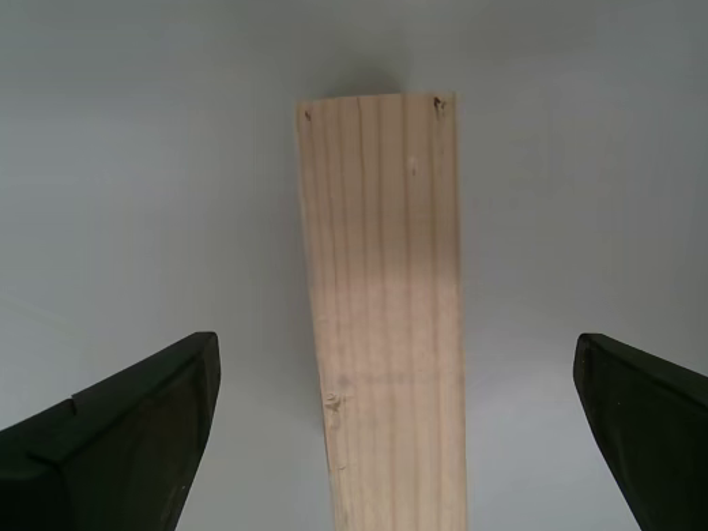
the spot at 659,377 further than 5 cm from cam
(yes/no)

Yes

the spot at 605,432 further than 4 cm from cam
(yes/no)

Yes

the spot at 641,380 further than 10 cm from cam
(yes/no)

No

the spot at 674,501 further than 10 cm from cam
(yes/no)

No

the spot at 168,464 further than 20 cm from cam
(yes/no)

No

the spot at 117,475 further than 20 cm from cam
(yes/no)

No

